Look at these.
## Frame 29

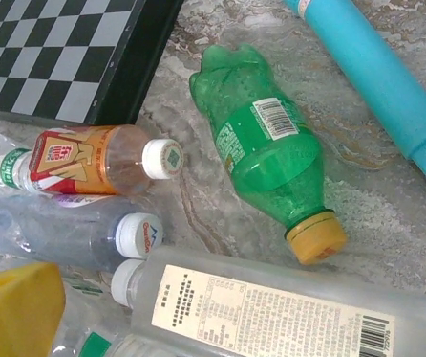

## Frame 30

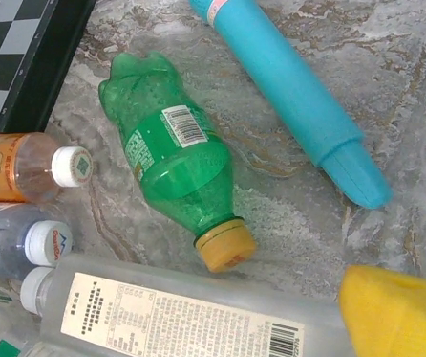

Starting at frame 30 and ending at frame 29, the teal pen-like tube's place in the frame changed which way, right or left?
right
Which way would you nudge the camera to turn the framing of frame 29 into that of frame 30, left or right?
right
